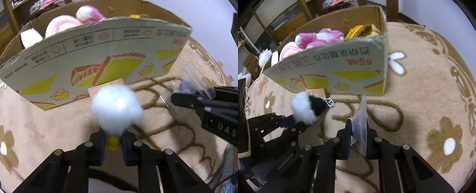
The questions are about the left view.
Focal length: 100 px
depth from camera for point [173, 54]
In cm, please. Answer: 12.6
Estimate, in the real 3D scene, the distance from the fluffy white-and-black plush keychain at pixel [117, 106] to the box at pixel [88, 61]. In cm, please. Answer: 5.1
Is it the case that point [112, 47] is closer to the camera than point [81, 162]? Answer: No
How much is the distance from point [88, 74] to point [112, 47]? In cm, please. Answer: 4.0
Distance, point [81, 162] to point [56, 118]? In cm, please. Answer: 10.7
